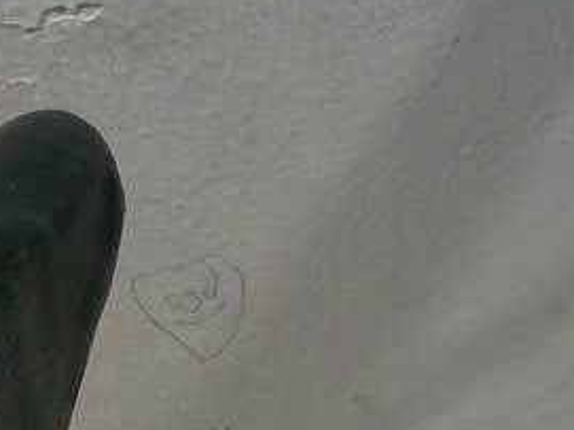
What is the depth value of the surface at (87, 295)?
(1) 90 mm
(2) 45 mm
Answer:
1
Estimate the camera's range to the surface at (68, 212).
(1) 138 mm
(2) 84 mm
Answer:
2
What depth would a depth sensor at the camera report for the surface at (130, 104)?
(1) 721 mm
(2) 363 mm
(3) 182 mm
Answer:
3
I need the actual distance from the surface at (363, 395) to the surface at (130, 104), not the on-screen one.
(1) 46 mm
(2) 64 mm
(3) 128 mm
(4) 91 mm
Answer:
3
